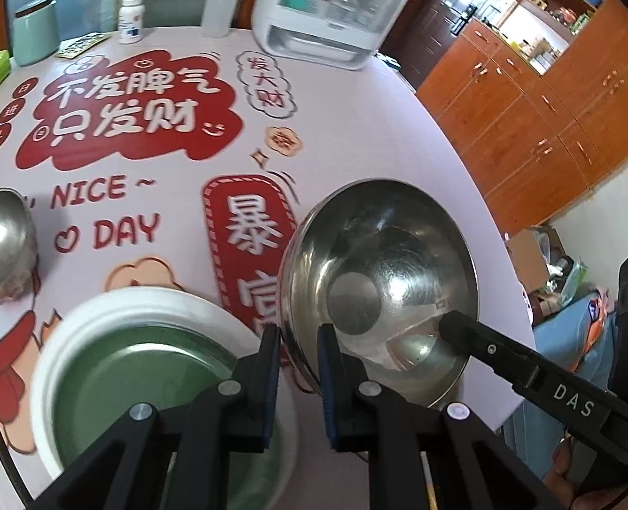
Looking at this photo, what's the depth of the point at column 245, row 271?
Estimated at 27 cm.
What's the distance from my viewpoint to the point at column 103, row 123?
I'd estimate 27 cm.
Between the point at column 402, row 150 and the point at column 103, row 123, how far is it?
The distance is about 47 cm.
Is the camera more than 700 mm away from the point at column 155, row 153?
No
